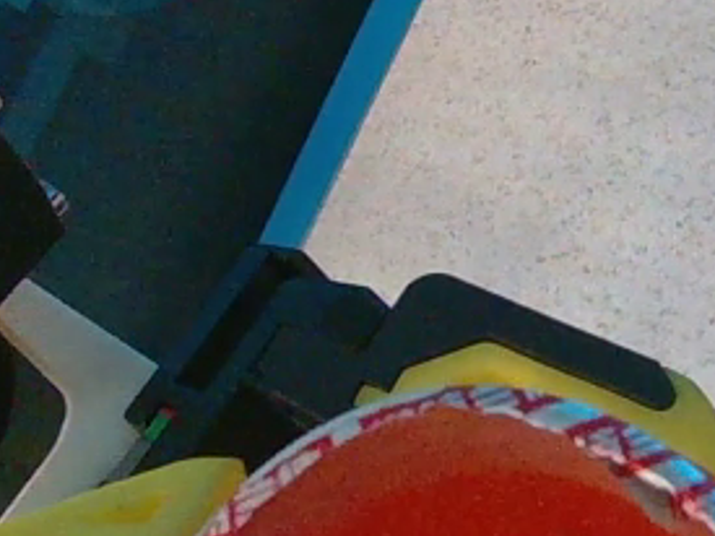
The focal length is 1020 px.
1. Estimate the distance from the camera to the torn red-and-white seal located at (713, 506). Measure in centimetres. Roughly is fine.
6
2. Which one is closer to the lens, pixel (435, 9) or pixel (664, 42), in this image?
pixel (664, 42)
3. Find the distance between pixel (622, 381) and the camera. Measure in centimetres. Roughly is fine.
12
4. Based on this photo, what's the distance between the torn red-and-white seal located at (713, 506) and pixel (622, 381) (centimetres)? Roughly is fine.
6
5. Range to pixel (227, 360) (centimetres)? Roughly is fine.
16
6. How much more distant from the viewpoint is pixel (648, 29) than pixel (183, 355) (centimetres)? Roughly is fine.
36
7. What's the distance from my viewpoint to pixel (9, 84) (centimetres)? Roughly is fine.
66
